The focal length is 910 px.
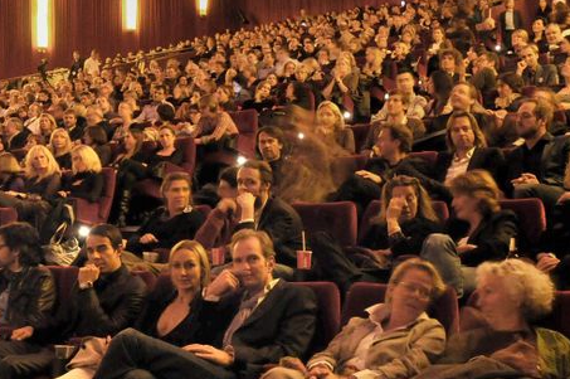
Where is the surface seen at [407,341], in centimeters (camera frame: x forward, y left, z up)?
(226, -29, -37)

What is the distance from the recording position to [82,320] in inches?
113

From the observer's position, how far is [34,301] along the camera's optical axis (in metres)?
3.04

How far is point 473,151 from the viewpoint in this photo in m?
3.80

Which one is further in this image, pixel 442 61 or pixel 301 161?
pixel 442 61

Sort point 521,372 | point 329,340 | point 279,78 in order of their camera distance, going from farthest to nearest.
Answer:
point 279,78
point 329,340
point 521,372

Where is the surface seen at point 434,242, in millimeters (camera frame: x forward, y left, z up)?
(2771, -442, -157)

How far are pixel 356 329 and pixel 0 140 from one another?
5.78m

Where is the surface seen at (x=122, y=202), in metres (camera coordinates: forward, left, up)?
(4.94, 0.89, -0.07)

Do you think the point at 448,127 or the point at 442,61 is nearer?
the point at 448,127

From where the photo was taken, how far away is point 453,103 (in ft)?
13.7

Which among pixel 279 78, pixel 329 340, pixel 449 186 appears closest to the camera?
pixel 329 340

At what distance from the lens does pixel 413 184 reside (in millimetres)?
3232

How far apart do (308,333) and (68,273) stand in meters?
1.06

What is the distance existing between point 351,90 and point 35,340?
12.0 ft

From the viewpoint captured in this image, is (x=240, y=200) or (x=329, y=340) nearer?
(x=329, y=340)

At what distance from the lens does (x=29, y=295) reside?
309 centimetres

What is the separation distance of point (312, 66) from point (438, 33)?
4.21 feet

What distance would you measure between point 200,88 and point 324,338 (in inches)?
207

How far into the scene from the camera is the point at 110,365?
2365 mm

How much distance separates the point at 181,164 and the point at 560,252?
2862 mm

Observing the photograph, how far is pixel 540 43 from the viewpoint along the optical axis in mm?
7368

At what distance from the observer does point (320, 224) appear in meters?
3.54
